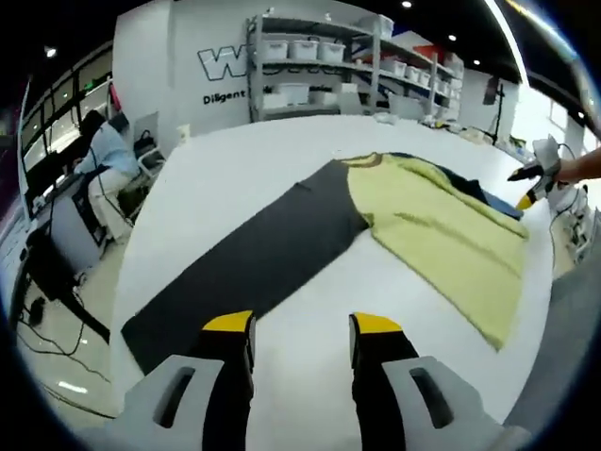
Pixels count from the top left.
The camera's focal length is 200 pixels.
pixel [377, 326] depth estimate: 8.6 cm
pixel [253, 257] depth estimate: 22.1 cm
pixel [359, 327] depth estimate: 8.8 cm
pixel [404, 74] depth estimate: 210.7 cm
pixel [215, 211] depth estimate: 29.5 cm
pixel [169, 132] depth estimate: 178.5 cm
